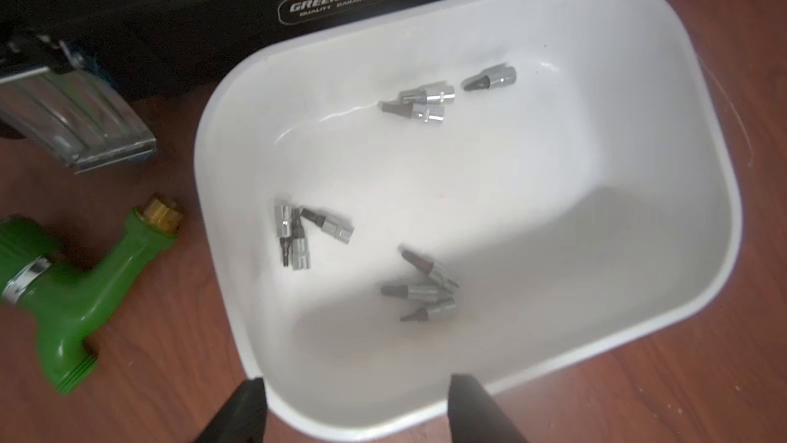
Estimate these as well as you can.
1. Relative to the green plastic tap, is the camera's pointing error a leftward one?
no
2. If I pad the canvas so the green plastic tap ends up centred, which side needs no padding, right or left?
right
